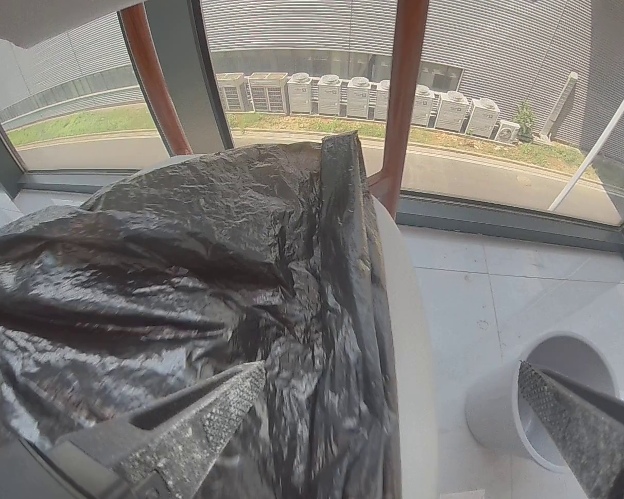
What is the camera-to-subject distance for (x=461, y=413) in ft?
1.52

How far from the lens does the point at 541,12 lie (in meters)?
0.28

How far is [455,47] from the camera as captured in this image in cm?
40.6

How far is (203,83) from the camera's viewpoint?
58.0 cm

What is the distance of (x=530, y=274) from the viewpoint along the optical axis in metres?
0.61

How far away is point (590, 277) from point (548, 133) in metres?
0.52

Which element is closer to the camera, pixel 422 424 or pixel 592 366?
pixel 422 424

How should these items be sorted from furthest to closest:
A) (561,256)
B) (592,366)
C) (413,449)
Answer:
(561,256) → (592,366) → (413,449)

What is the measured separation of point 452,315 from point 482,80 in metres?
0.57

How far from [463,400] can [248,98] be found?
883 mm

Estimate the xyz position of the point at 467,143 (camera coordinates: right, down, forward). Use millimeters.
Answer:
(388, -275, 575)

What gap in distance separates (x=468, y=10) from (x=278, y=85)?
450 millimetres

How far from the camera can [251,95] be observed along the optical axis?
62.6cm

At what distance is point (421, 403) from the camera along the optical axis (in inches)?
5.81

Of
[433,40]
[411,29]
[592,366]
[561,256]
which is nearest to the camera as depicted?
[411,29]

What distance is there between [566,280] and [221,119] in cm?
112.2

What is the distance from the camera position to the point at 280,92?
605mm

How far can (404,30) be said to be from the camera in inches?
7.12

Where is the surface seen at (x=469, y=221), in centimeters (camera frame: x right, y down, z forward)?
(45.0, -8.0, 68.0)

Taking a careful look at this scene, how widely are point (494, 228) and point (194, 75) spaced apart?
0.91 m

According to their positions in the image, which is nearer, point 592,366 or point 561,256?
point 592,366

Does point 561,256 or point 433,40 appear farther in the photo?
point 561,256

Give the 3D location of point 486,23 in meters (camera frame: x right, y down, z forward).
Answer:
(0.312, -0.452, 0.343)
